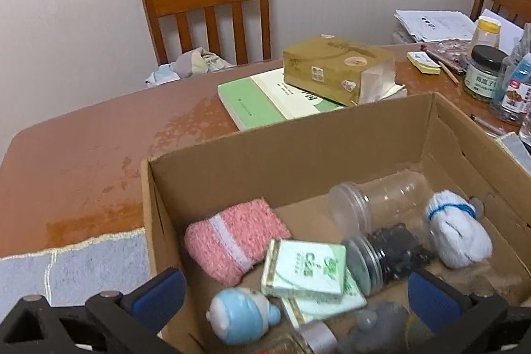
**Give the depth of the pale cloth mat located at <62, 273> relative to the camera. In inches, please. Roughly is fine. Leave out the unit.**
12

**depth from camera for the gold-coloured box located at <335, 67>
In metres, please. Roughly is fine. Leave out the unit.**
0.43

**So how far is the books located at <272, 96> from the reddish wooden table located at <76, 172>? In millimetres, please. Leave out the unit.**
292

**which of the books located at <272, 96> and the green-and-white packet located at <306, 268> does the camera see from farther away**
books

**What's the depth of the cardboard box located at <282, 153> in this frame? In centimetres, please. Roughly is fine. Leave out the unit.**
31

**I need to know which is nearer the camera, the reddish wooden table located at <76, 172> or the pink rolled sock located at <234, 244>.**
pink rolled sock

